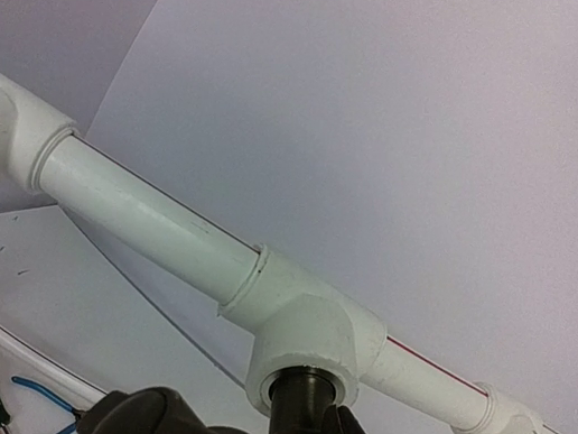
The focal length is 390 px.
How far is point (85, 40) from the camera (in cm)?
55.8
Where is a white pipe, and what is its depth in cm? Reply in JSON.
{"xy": [80, 177], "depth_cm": 12.5}
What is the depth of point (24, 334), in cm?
47.0
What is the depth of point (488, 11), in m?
0.423
